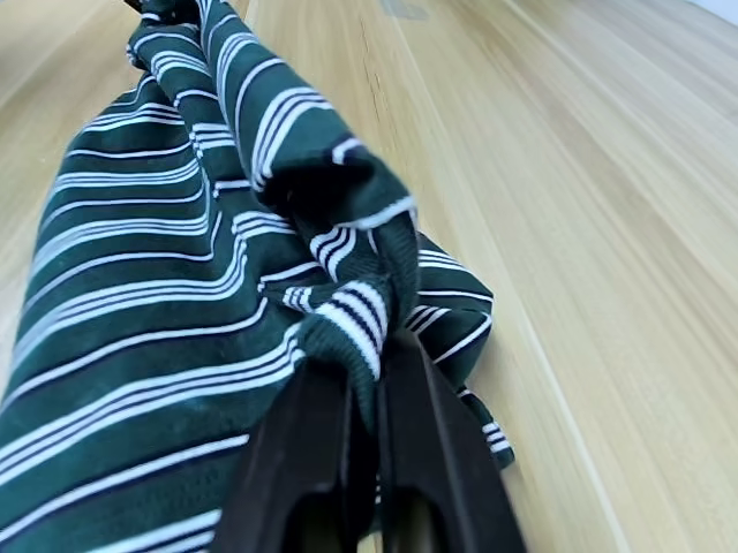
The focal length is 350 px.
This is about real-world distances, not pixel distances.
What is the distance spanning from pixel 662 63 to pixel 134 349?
2.170 ft

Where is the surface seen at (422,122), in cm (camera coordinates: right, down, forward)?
(4.4, -14.3, 28.4)

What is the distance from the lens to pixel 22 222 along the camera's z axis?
0.18 m

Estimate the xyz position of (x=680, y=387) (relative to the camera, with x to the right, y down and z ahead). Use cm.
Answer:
(15.2, 4.3, 16.9)

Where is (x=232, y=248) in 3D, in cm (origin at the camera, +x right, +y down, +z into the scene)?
(-6.0, -2.2, 15.5)

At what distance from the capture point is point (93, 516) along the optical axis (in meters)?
0.09

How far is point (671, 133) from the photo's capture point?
336mm

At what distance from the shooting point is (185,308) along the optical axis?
0.452 ft

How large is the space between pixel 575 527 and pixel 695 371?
0.11 m

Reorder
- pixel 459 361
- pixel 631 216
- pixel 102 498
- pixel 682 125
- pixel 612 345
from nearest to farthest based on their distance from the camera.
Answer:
pixel 102 498
pixel 459 361
pixel 612 345
pixel 631 216
pixel 682 125

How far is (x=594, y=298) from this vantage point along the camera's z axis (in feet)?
0.64

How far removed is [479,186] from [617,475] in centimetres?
18.4

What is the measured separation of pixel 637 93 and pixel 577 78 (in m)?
0.07

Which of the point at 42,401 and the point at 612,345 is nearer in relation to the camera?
the point at 42,401

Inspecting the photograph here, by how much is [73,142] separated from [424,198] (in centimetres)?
20.2

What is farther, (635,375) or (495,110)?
(495,110)

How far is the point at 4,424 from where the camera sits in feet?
0.34

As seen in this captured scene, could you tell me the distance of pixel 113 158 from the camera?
183 mm

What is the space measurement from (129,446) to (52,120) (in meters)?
0.24

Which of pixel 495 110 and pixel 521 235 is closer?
pixel 521 235

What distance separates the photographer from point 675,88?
411mm

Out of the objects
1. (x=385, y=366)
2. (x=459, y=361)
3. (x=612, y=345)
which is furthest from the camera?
(x=612, y=345)

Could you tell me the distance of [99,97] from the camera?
0.802 ft
